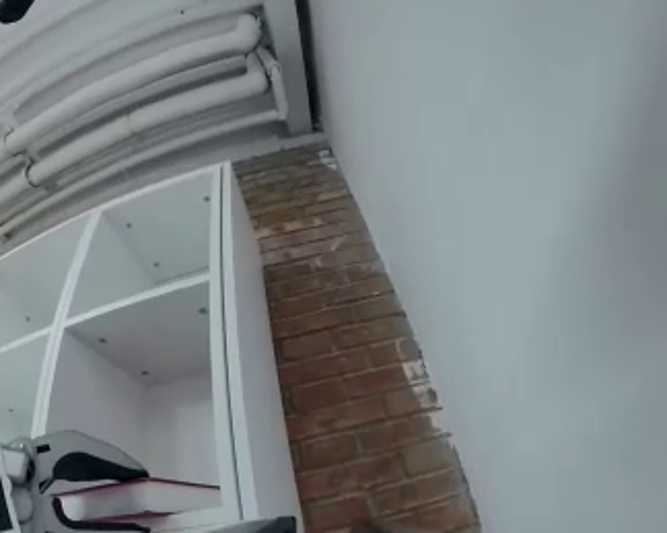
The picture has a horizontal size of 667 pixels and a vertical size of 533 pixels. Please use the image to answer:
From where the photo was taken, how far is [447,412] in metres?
0.536

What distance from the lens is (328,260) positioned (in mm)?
863

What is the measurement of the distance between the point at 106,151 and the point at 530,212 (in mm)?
1410

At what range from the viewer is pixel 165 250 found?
2.340 feet

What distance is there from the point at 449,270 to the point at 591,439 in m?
0.315

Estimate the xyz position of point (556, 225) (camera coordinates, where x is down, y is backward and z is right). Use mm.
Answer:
(-48, -261, 201)

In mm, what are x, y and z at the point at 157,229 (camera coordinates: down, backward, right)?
(-101, -674, -394)

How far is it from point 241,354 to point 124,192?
4.352 ft

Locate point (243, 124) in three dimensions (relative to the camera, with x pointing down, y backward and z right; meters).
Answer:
(-0.553, -1.191, -0.330)

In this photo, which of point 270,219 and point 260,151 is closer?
point 270,219

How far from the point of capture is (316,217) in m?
0.999

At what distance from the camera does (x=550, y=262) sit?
0.272m

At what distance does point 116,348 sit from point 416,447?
58.3cm

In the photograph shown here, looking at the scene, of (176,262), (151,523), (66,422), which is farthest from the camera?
(176,262)

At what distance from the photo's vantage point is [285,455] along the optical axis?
43.5 cm

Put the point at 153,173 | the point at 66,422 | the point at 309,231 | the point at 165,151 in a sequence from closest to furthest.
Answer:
the point at 66,422 → the point at 309,231 → the point at 165,151 → the point at 153,173

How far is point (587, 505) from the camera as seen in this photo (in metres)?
0.193

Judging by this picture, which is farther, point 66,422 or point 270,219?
point 270,219

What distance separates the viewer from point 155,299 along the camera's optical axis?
413 mm

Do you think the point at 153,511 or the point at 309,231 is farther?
the point at 309,231

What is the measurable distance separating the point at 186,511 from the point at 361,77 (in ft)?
2.913

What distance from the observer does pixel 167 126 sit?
3.756 feet

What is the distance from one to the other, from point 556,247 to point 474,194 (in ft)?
0.487
